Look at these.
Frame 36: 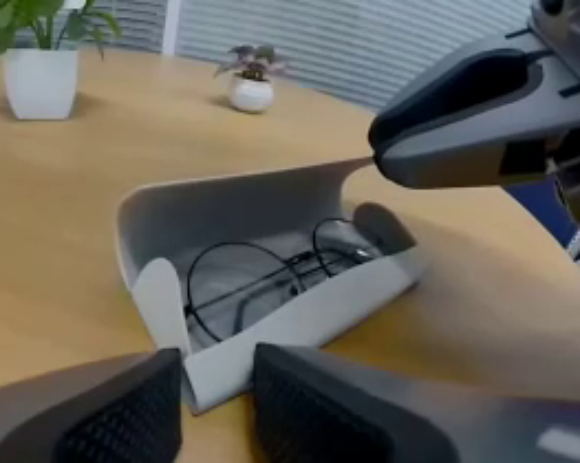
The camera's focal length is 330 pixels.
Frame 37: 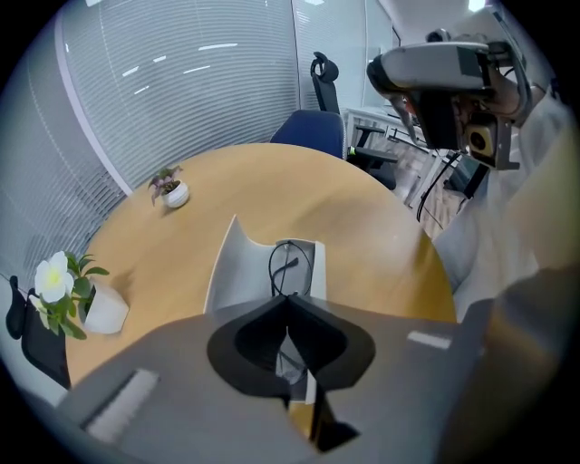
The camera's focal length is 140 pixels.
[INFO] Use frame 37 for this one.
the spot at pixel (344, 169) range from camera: 29.4 centimeters.
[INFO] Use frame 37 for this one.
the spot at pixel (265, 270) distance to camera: 15.9 centimeters.
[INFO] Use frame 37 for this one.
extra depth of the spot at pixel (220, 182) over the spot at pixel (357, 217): 10.1 centimeters.
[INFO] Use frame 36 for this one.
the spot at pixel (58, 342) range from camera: 10.4 centimeters.
